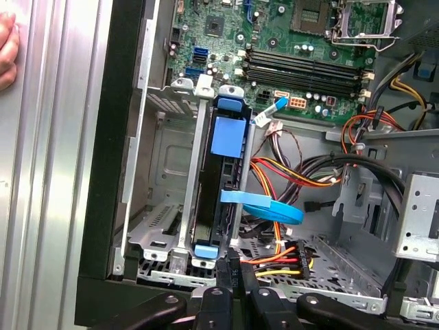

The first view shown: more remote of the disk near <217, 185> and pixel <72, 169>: pixel <72, 169>
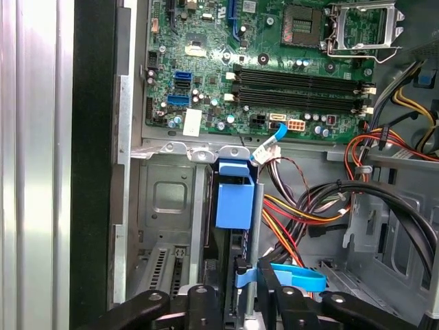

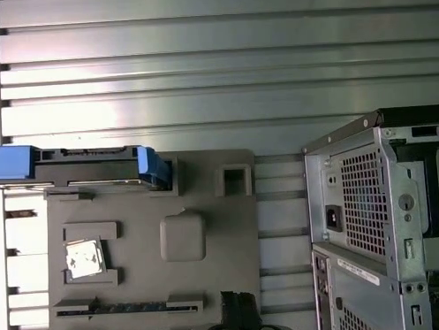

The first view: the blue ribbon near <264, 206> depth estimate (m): 0.182
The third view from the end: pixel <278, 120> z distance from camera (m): 0.332
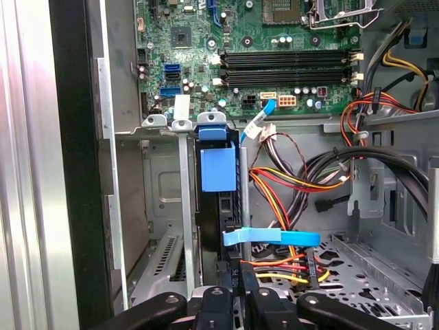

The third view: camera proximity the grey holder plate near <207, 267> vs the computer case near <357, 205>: computer case
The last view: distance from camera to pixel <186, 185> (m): 0.167
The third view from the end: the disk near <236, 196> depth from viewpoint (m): 0.155
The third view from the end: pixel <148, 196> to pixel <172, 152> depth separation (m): 0.156
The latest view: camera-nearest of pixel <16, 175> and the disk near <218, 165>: disk near <218, 165>
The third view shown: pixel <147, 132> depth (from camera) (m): 0.374
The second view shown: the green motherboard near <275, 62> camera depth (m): 0.285
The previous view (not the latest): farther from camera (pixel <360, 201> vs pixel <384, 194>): pixel <360, 201>
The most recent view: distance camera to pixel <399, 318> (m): 0.162
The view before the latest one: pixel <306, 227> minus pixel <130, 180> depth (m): 0.155
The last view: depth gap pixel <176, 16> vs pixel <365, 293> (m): 0.076
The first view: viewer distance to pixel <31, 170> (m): 0.343
